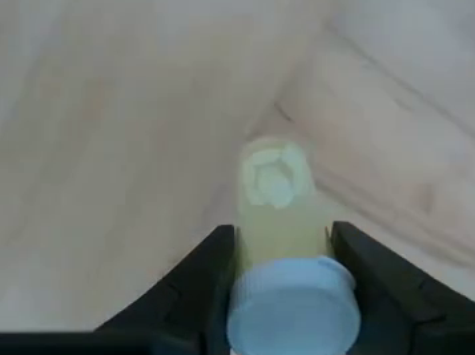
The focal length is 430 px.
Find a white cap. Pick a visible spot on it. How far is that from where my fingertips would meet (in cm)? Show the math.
Where the fingertips would meet: at (280, 242), depth ≈ 10.9 cm
White cap: at (294, 319), depth ≈ 8.0 cm
Ahead = object depth − fingertip depth = 8.0 − 10.9 = -2.9 cm
Right of the fingertips ≈ 0.0 cm
Down from the fingertips ≈ 0.9 cm
Straight-line distance = √(ahead² + right² + down²) = √((-2.9)² + 0.0² + 0.9²) = 3.0 cm
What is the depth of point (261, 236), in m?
0.093
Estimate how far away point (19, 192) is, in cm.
18.5
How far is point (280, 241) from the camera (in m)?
0.091
